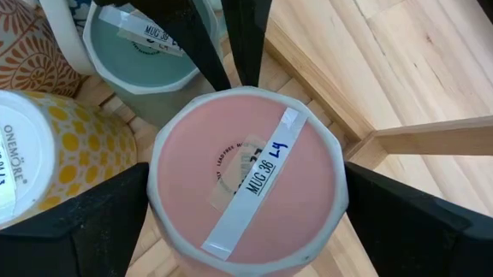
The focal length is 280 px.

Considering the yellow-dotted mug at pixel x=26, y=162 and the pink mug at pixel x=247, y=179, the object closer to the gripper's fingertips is the pink mug.
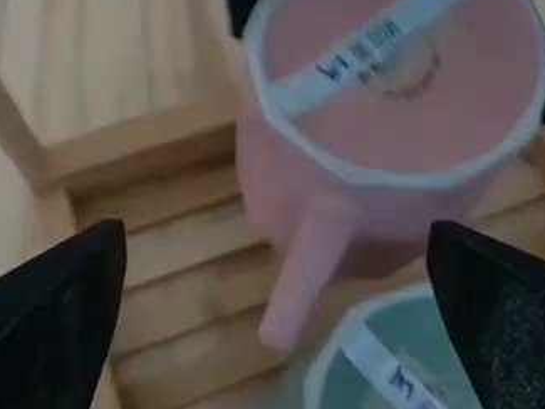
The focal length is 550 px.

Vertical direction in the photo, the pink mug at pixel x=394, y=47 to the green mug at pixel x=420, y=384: down.
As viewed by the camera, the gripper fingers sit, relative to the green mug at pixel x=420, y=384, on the left.
